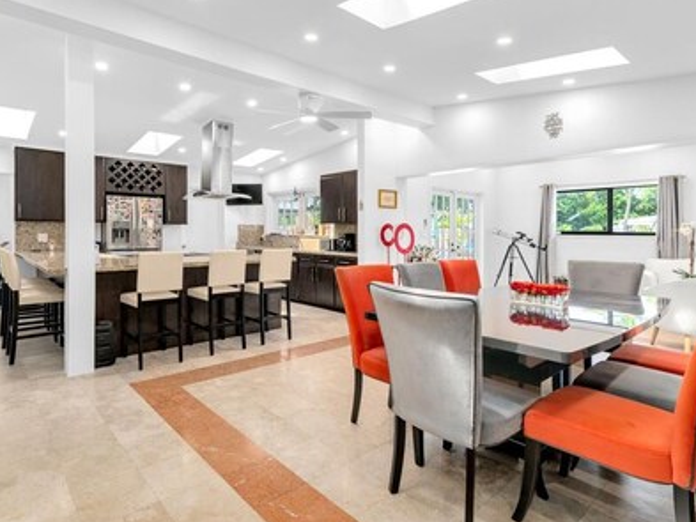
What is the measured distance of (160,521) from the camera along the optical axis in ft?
6.07

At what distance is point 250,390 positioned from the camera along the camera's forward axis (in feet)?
10.9

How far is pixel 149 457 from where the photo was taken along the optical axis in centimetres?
233

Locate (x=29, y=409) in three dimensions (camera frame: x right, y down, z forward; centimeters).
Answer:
(-216, 99, 283)

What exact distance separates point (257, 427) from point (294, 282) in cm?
469

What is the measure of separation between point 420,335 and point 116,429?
2003 millimetres

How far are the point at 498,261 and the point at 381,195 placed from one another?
360 cm

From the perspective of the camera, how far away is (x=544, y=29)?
336cm

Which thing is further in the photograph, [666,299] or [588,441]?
[666,299]

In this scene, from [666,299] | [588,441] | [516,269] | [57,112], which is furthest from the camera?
[516,269]

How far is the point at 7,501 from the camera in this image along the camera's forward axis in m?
1.90

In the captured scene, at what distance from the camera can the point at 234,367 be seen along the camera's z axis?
12.7ft

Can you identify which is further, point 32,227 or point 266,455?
point 32,227

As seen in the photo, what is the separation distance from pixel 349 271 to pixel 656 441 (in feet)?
5.19

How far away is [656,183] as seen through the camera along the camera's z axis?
279 inches

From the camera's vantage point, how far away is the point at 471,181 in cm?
817

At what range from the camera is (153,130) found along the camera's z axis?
6.21m

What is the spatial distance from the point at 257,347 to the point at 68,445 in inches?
87.0

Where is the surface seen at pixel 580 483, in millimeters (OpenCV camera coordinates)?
(1096, 1061, 2326)

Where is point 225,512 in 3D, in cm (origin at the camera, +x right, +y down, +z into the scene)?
(-54, 108, 194)

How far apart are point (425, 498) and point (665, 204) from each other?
21.9ft

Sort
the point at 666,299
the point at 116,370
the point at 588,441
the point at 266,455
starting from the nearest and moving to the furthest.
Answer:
the point at 588,441 → the point at 266,455 → the point at 666,299 → the point at 116,370
